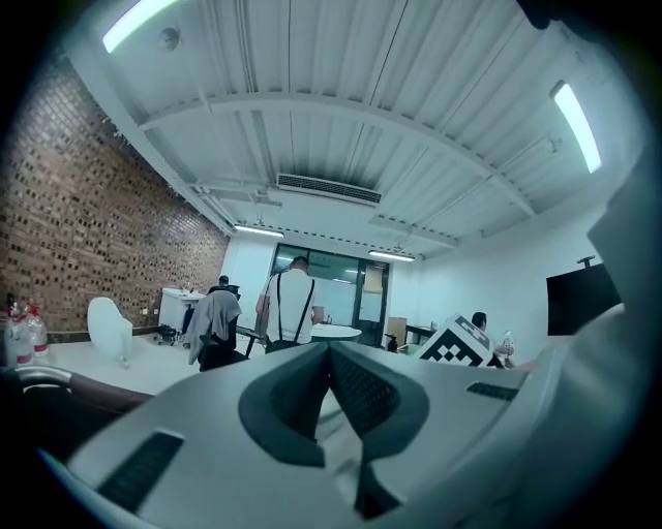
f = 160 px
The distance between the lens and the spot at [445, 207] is 3.26 m.
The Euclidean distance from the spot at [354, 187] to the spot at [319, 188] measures 0.69 m.
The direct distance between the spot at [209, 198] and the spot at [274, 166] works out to 2.53 m.
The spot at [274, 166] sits 2.95 m from the camera.
